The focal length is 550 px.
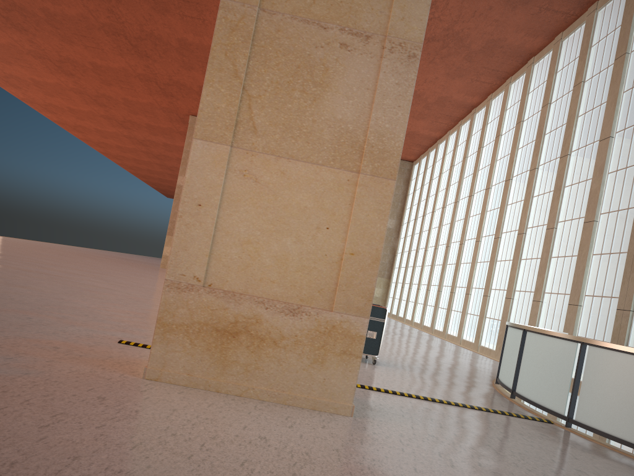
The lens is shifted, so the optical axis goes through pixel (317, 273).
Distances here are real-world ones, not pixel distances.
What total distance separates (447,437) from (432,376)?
21.3 ft

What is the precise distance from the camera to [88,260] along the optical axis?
44.5m

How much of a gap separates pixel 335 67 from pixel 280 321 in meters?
3.80

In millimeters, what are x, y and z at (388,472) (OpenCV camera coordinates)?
(758, 2103, 5808)

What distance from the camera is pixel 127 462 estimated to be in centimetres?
472

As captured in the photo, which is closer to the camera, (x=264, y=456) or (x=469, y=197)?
(x=264, y=456)

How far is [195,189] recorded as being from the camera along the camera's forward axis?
25.9 feet

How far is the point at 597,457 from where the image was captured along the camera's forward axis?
28.1ft

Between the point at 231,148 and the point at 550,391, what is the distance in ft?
26.5

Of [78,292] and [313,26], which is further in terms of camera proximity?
[78,292]

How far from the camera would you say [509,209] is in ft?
104

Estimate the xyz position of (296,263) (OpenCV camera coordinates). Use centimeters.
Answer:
(-30, -15, 801)

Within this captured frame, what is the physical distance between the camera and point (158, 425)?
587cm

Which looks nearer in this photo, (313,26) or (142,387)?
(142,387)

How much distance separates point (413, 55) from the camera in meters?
8.09

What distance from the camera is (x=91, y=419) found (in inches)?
222

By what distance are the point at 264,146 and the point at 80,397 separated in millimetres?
4169

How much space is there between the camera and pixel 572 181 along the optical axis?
25.0 metres

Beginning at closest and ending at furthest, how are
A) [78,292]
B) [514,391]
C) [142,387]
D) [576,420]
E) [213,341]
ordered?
[142,387] < [213,341] < [576,420] < [514,391] < [78,292]

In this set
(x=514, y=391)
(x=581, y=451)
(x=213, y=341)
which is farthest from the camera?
(x=514, y=391)

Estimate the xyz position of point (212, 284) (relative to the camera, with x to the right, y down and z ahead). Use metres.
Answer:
(-1.51, 0.16, 7.94)

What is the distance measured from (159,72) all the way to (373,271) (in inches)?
1835

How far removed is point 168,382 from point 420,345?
679 inches
